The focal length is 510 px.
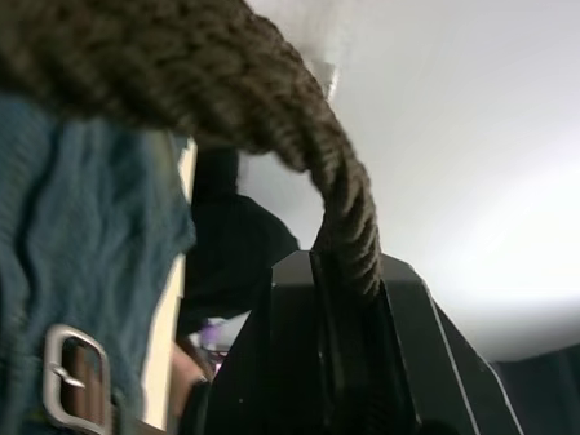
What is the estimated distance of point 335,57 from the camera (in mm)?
870

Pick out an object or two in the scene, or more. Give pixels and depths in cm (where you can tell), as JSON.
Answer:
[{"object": "silver buckle", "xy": [72, 377]}, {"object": "woven strap", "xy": [342, 217], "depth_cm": 6.5}]

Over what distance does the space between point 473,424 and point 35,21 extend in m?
0.067

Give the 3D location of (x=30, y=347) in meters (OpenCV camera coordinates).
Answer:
(-0.083, 0.042, 0.162)

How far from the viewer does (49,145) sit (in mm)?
177

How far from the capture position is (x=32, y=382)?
16.2 cm

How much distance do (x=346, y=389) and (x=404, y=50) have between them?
0.870m

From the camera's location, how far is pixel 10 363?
15.1cm

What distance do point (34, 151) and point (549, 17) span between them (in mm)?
852

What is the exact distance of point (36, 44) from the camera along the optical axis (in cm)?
5.8

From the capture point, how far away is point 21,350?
0.157 metres

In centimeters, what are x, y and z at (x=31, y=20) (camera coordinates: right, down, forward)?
(-2.8, -2.2, 5.8)

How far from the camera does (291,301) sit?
0.071m

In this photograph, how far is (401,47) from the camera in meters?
0.852

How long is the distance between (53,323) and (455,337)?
0.154m
